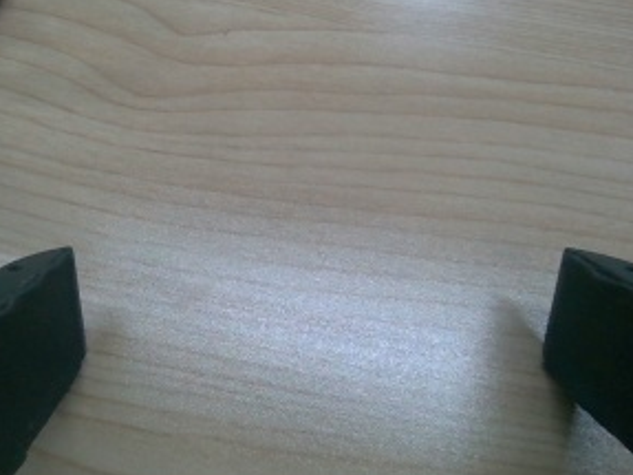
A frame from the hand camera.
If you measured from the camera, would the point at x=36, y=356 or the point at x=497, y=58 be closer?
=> Looks like the point at x=36, y=356.
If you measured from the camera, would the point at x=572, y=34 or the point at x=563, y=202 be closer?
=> Looks like the point at x=563, y=202.
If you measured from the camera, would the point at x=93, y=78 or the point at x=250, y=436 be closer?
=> Looks like the point at x=250, y=436.
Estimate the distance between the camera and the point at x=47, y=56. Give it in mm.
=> The camera is 129 millimetres from the point at x=47, y=56.
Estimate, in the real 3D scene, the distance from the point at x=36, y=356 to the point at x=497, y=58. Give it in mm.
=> The distance is about 137 millimetres.
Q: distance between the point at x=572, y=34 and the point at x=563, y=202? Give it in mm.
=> That's roughly 60 millimetres.
